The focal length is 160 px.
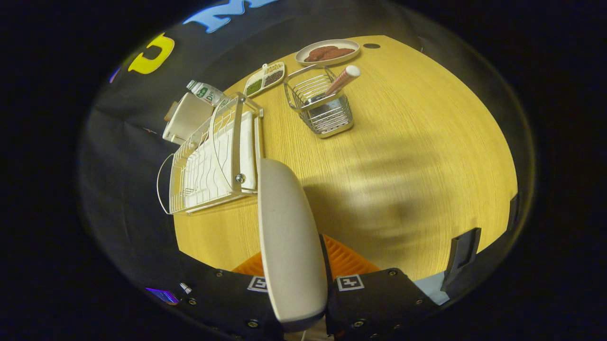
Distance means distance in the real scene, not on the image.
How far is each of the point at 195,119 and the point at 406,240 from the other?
660 mm

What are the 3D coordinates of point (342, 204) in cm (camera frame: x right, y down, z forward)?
(4.9, 4.6, 21.5)

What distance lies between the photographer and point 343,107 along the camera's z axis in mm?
198

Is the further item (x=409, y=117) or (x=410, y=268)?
(x=409, y=117)

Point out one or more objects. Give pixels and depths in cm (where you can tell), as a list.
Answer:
- spoon (342, 79): 11.2 cm
- white wire dish rack (208, 161)
- wooden table (417, 142): 18.3 cm
- wire basket (322, 102)
- white plate (289, 237)

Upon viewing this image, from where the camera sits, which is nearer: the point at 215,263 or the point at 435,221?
the point at 435,221

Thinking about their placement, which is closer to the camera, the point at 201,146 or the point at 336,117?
the point at 336,117

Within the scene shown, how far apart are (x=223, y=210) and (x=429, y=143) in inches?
17.71

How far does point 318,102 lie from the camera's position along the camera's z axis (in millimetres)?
159

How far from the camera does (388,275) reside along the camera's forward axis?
0.198 ft

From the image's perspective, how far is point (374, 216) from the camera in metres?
0.190

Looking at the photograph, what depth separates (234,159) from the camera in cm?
22.2

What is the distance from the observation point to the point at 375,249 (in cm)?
17.4

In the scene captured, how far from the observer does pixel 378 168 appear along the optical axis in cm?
20.4

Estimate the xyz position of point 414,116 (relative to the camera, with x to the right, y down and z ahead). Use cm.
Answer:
(17.5, -11.3, 19.2)

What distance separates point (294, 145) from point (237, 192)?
14.2 cm

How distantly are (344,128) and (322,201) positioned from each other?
135 mm

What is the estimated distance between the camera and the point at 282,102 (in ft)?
1.114
